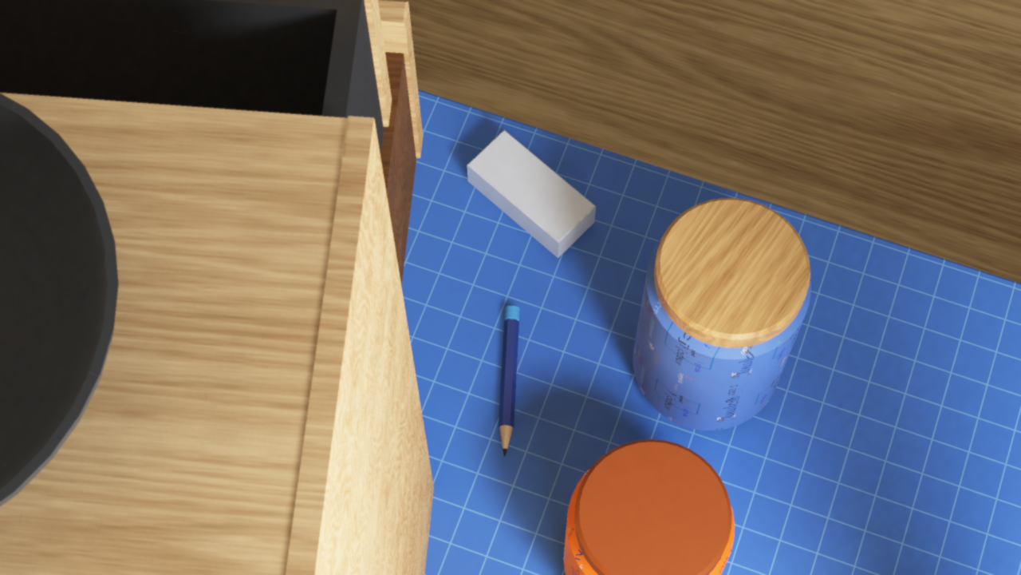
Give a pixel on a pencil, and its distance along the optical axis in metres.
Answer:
(509,374), 0.941 metres

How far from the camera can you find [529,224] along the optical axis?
0.970 meters

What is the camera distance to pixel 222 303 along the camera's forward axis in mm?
521

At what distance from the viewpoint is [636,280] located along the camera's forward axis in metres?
0.971

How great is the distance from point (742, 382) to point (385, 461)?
260mm

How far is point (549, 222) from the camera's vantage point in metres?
0.960

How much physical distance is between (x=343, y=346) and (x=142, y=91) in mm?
200

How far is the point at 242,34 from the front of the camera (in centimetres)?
62.0

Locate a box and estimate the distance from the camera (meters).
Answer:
(531, 193), 0.967 meters

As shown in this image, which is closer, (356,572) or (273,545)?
(273,545)

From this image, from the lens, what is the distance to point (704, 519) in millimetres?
820

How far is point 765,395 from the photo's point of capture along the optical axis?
2.984 feet

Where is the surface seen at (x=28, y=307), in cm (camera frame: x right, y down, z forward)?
(-14.3, 0.6, 51.5)

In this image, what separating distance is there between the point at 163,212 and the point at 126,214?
1.1 centimetres

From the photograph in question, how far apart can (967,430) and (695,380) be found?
173 millimetres

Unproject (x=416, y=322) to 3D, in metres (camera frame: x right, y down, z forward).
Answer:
(-0.052, 0.019, 0.962)

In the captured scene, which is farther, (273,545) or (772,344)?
(772,344)

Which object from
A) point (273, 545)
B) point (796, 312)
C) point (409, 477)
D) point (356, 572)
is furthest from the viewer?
point (796, 312)

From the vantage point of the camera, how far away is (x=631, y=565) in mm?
812
